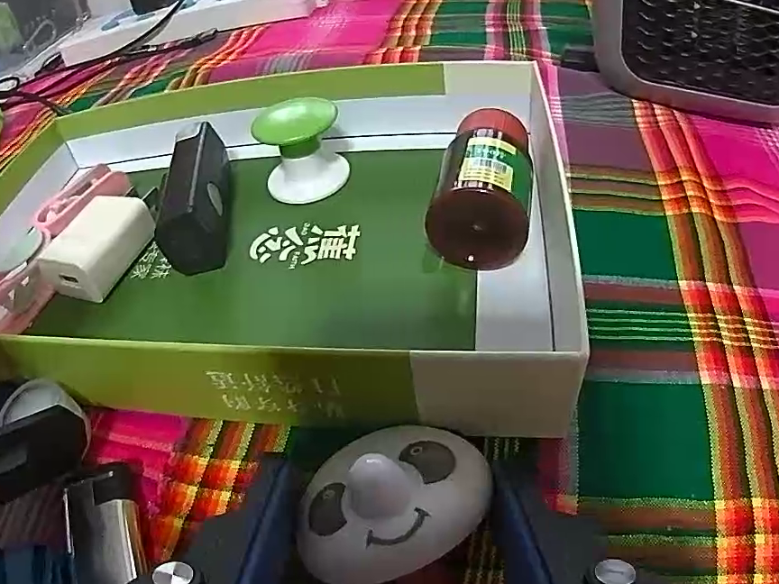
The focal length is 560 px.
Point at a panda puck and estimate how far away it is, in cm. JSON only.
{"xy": [395, 512], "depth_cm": 10.5}
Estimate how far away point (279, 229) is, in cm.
20.0
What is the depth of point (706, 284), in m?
0.16
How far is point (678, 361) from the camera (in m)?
0.14
